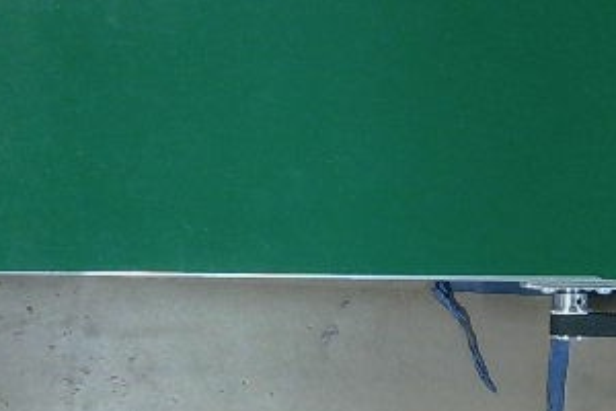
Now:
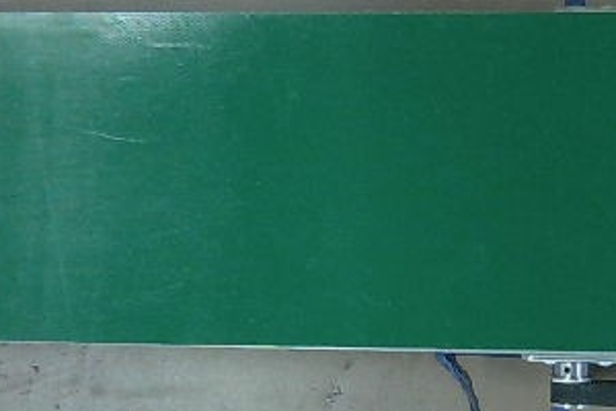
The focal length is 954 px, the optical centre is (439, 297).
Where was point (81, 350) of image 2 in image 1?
[74, 290]
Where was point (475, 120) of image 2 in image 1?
[471, 42]
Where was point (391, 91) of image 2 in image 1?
[386, 14]
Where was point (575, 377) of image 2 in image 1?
[575, 308]
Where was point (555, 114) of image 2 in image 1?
[553, 35]
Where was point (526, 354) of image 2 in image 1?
[524, 281]
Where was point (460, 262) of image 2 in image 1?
[457, 187]
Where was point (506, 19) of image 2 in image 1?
out of view
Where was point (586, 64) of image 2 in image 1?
out of view
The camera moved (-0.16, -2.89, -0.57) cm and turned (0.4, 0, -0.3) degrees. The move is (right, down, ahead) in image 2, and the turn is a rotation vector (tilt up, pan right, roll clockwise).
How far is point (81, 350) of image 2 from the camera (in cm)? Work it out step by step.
Same point in image 1: (74, 290)
Lens distortion: small
Corrected for the turn = (74, 290) rotated by (-0.4, 0, 0.3) degrees = (74, 295)
Parallax in y = 295 - 350 = -55 px
Pixels from centre = 295 - 297 = -2 px
Depth = (focal length * move down - pixels from centre * move ahead) / parallax = (954 * (-2.89) - (-2) * (-0.57)) / (-55) = (-2757.06 - 1.14) / (-55) = -2758.2 / (-55) = 50.1 cm
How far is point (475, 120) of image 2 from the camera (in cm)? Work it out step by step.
Same point in image 1: (471, 42)
Lens distortion: small
Corrected for the turn = (471, 42) rotated by (-0.4, 0, 0.3) degrees = (472, 49)
Parallax in y = 49 - 120 = -71 px
Pixels from centre = 49 - 297 = -248 px
Depth = (focal length * move down - pixels from centre * move ahead) / parallax = (954 * (-2.89) - (-248) * (-0.57)) / (-71) = (-2757.06 - 141.36) / (-71) = -2898.42 / (-71) = 40.8 cm
